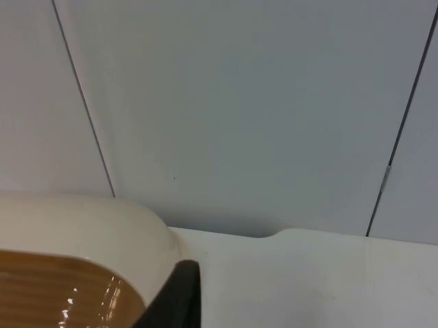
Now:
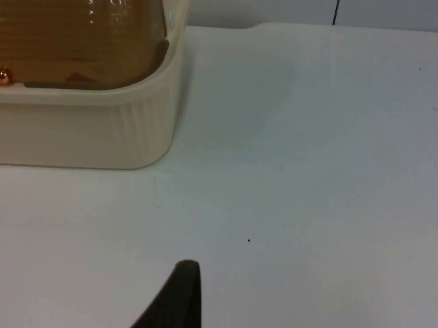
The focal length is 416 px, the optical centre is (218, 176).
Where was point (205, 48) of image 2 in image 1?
[217, 268]
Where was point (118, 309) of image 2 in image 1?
out of view
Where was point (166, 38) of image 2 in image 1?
out of view
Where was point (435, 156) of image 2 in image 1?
out of view
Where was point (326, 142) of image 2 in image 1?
out of view
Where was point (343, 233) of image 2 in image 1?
out of view
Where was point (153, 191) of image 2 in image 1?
out of view
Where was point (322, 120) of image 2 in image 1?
out of view
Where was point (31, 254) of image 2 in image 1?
out of view
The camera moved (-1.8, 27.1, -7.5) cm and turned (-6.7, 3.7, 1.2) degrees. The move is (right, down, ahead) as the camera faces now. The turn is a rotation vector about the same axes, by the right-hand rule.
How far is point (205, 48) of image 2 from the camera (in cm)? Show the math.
Same point in image 1: (217, 268)
Lens distortion: small
Without the rotation = (217, 268) rotated by (6.7, -3.7, -1.2) degrees = (192, 218)
Shift in y = 218 - 48 = 170 px
Pixels from centre = 218 - 176 = 42 px
Depth = (focal length * move down - pixels from centre * move ahead) / shift = (416 * 27.1 - 42 * (-7.5)) / 170 = (11273.6 - (-315)) / 170 = 11588.6 / 170 = 68.2 cm
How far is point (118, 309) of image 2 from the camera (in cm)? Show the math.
Same point in image 1: out of view, so can't triangulate
Depth: about 39.9 cm
